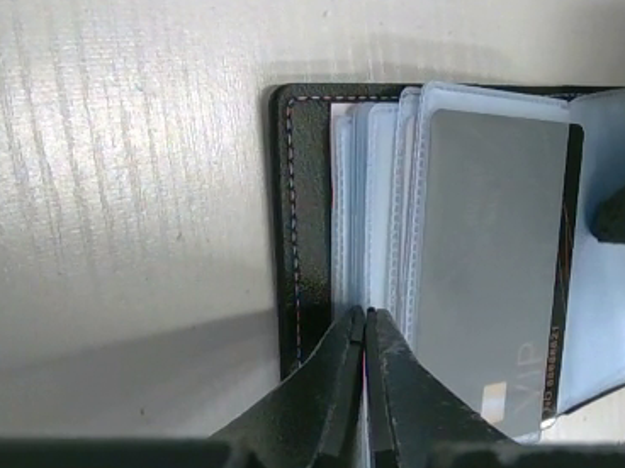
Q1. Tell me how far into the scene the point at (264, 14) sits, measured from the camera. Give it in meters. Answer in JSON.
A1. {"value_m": 0.13}

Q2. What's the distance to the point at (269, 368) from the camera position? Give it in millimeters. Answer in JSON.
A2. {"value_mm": 140}

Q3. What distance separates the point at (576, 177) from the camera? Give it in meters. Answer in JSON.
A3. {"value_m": 0.18}

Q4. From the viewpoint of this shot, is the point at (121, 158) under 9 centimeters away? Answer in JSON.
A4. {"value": false}

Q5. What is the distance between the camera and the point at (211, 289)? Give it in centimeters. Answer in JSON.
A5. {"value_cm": 13}

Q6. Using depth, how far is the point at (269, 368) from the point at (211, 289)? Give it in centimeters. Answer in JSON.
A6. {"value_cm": 2}

